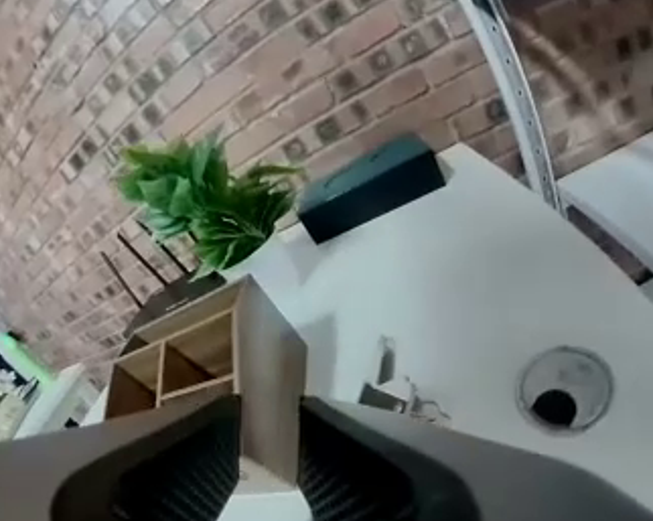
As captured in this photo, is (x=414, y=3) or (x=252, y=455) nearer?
(x=252, y=455)

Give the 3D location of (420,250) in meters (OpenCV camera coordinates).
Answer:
(0.116, -0.012, 0.376)

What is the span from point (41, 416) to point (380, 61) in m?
1.171

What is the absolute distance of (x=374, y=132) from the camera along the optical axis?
22.41 inches

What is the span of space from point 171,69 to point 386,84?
1.408 feet

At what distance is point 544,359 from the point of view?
197mm

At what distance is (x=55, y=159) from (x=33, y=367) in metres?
0.645

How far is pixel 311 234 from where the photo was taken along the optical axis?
0.528 m

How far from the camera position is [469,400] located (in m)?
0.208

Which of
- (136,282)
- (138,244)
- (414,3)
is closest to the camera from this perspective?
(414,3)

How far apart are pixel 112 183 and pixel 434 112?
2.516 feet

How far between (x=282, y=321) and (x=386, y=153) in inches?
14.23

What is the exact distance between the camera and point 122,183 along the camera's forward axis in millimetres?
301

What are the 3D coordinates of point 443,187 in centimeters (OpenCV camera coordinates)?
(18.2, -11.1, 46.3)

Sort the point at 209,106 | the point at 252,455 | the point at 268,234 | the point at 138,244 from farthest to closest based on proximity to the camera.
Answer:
the point at 138,244 → the point at 209,106 → the point at 268,234 → the point at 252,455

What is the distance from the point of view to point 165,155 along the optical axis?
321mm

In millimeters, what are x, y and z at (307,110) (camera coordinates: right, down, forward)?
(-31, -289, 554)

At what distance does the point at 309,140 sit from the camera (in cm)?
58.6

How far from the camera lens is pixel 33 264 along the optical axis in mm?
844

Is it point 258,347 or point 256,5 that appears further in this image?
point 256,5

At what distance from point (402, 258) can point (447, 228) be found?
2.73 inches

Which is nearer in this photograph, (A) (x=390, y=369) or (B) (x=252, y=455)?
(B) (x=252, y=455)

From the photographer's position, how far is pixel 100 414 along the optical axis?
42.8 cm
